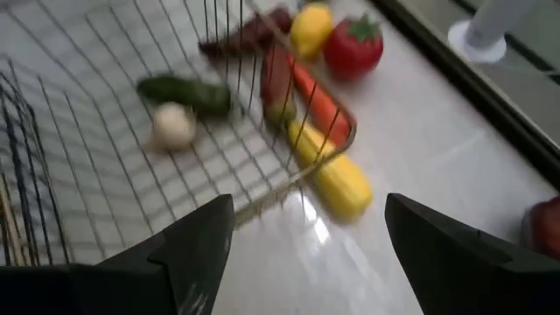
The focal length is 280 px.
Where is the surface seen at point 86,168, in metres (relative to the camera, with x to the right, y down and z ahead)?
(-0.222, 0.011, 0.318)

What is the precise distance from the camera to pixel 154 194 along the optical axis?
304 millimetres

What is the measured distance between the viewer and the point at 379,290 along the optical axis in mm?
262

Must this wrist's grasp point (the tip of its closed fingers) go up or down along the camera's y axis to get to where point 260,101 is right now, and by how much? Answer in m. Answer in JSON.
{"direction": "up", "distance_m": 0.089}

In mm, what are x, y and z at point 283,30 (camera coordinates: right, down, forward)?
(1, -165, 366)

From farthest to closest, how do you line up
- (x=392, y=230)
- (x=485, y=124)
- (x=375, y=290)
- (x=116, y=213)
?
(x=485, y=124) > (x=116, y=213) > (x=375, y=290) > (x=392, y=230)

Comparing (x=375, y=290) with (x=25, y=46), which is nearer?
(x=375, y=290)

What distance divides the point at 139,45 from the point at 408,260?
0.435m

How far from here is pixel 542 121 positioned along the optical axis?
129.4 centimetres

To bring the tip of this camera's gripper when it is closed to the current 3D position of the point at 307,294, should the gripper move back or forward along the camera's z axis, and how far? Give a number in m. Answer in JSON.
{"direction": "forward", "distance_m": 0.152}

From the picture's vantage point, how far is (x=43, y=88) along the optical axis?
366mm

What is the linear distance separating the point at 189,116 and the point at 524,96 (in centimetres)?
165.0

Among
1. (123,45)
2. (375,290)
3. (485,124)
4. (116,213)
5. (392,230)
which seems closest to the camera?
(392,230)

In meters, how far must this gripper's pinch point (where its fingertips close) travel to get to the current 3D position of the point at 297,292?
0.185

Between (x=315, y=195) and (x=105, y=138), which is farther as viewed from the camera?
(x=105, y=138)

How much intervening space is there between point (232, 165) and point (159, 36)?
0.773ft

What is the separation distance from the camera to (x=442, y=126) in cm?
33.5

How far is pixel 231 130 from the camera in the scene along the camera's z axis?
0.336 metres

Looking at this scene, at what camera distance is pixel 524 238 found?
271 mm

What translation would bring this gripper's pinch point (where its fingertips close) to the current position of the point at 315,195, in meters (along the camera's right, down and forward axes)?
(0.023, 0.020, 0.192)

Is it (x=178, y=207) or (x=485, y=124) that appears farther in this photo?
(x=485, y=124)

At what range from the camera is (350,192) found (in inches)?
10.42

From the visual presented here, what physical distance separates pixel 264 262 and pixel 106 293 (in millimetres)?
245

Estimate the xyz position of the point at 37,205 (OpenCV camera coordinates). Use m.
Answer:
(-0.262, 0.049, 0.300)

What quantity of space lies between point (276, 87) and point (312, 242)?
173mm

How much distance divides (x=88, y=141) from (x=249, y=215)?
214 millimetres

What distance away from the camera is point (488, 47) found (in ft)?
4.723
